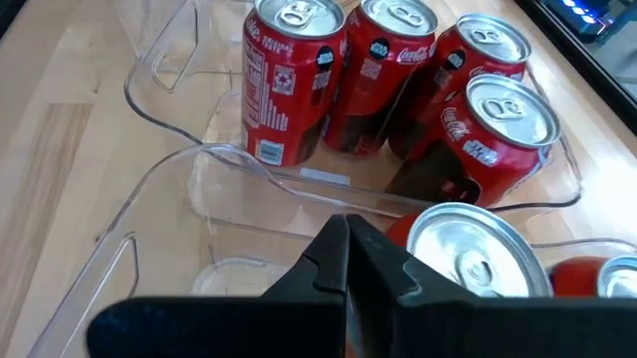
Q: Depth to pixel (521, 89), please. Answer in a sentence.
A: The range from the camera to pixel (521, 89) is 19 centimetres.
Q: Depth to pixel (379, 176), please. Answer in a sentence.
A: The photo places pixel (379, 176) at a depth of 30 centimetres.
Q: Pixel (460, 118) and pixel (379, 176): distance? Answer in a sentence.
A: Measured in 3D, the distance from pixel (460, 118) to pixel (379, 176) is 13 centimetres.
Q: Estimate depth: pixel (284, 186). Answer in a sentence.
A: Along the camera's viewing axis, pixel (284, 186) is 28 centimetres out.
Q: In this picture, how far from the camera is pixel (106, 139)? Answer in a sentence.
A: The scene depth at pixel (106, 139) is 27 centimetres.
Q: Is pixel (170, 126) more than 50 centimetres from where the picture was taken? Return a boolean.
A: False
